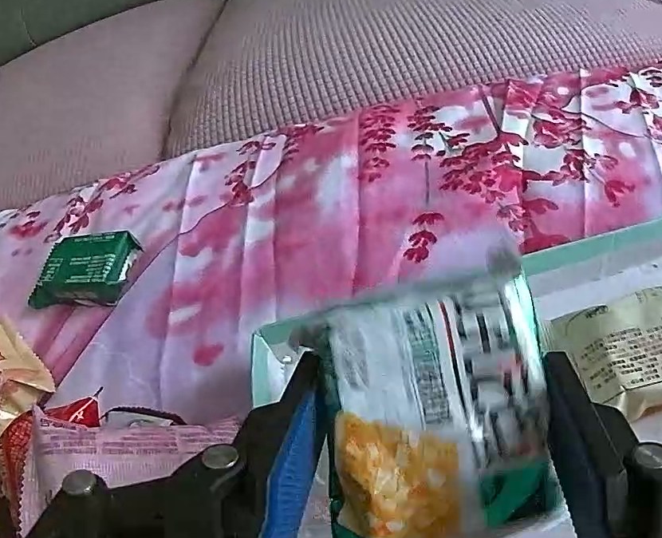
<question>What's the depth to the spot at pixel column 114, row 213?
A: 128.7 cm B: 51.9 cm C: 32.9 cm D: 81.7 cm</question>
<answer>C</answer>
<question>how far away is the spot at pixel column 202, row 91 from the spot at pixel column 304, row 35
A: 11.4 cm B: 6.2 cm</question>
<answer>A</answer>
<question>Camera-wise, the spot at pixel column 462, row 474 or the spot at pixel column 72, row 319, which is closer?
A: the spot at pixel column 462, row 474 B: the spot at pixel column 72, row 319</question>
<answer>A</answer>
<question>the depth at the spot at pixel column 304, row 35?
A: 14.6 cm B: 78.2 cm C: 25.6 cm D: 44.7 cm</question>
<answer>D</answer>
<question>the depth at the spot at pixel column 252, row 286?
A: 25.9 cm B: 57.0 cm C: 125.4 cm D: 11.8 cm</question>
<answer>A</answer>
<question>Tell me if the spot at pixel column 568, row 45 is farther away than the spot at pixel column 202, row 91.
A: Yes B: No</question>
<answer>B</answer>
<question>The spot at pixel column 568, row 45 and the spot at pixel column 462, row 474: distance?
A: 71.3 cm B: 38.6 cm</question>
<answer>B</answer>
